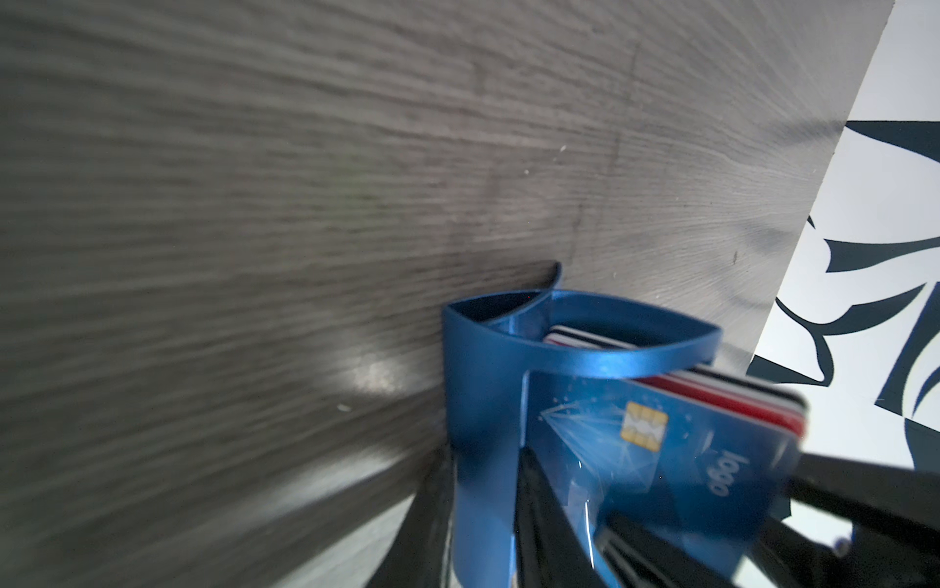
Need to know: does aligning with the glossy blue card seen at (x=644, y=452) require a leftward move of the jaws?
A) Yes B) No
B
